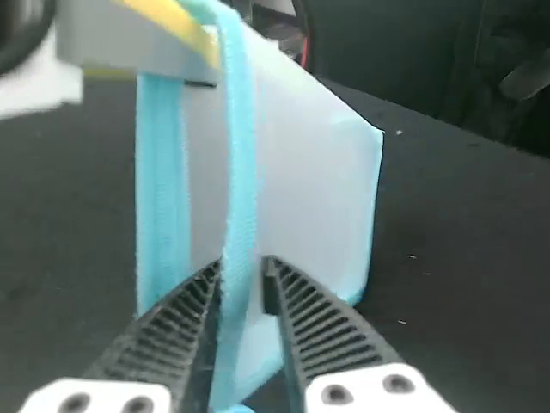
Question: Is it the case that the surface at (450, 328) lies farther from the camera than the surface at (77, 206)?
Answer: no

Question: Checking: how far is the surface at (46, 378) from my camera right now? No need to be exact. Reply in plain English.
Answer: About 24 centimetres from the camera.

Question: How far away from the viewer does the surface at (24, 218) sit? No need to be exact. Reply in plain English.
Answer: Maybe 33 centimetres.

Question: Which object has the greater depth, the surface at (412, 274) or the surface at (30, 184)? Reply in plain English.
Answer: The surface at (30, 184), by depth.

